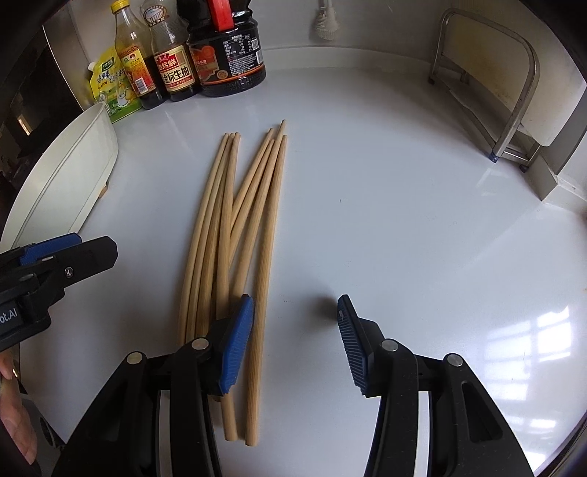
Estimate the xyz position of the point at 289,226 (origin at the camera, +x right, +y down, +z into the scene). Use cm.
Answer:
(-0.4, -1.6, 15.1)

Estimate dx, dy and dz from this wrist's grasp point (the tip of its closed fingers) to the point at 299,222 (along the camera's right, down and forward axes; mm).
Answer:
(2, -55, 23)

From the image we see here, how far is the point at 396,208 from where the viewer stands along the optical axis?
0.499 feet

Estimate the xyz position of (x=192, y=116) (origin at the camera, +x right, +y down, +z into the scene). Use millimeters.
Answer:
(-135, -176, 238)

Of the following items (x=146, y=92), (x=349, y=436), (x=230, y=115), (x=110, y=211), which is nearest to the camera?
(x=349, y=436)

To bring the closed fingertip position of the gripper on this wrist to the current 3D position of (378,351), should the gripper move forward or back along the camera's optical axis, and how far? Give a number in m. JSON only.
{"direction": "back", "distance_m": 0.055}

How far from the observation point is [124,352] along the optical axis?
118mm

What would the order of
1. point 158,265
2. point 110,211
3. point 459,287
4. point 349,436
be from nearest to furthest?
point 349,436 < point 459,287 < point 158,265 < point 110,211

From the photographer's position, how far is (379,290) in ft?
0.421

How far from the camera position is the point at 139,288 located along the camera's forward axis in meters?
0.139

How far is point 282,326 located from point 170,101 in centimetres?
40.1

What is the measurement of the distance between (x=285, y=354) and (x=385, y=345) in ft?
0.200

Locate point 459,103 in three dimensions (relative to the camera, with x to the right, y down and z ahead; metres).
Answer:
(0.227, -0.203, 0.197)

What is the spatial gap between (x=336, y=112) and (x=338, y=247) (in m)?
0.165

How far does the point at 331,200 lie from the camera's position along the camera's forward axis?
158 millimetres

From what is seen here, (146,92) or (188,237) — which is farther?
(146,92)

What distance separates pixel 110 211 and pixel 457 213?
12.97 inches

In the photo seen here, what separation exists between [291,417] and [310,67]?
1.438 ft

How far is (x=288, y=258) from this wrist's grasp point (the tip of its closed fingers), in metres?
0.034

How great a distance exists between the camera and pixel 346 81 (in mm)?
251

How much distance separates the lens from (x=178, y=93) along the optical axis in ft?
0.848

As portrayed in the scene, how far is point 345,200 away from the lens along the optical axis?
6.20 inches

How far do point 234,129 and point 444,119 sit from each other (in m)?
0.260

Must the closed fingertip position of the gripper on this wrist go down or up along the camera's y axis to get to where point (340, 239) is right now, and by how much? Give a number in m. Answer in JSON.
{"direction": "up", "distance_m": 0.043}

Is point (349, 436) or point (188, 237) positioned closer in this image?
point (349, 436)

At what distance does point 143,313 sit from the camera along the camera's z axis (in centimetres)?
13.1

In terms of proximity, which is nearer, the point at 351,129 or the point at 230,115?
the point at 351,129
